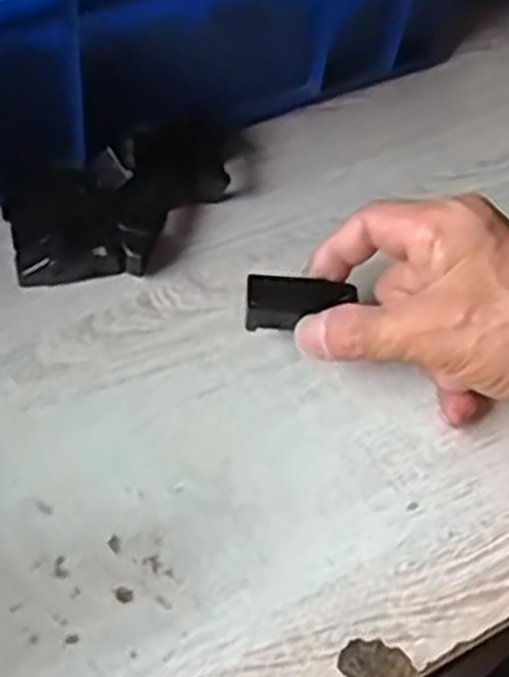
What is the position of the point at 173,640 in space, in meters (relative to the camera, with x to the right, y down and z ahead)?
(-0.031, 0.114, 0.354)

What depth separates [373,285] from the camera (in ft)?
1.40

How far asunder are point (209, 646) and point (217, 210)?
220 mm

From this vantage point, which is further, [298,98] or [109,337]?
[298,98]

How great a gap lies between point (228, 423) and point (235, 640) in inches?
3.62

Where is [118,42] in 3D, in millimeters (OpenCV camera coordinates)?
(-65, -141, 425)

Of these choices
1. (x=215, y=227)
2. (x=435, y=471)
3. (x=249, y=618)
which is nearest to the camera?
(x=249, y=618)

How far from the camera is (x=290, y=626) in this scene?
1.189ft

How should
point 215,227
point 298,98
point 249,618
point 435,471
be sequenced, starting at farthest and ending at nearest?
point 298,98, point 215,227, point 435,471, point 249,618

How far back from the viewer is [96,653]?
34.9 cm

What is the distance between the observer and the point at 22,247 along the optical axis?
44.0cm

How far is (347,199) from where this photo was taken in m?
0.50

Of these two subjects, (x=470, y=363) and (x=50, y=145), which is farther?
(x=50, y=145)

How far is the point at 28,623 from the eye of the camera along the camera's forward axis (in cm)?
35.1

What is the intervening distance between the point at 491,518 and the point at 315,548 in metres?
0.08

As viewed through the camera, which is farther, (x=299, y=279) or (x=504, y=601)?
(x=299, y=279)

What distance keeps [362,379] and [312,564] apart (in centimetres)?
9.2

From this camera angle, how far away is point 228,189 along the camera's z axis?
484mm

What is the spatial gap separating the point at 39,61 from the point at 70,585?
229 mm

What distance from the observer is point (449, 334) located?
14.64 inches

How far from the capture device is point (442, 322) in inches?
14.67

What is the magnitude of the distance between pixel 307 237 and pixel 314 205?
26mm

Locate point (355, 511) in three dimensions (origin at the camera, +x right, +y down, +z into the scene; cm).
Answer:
(4.2, 7.2, 39.3)
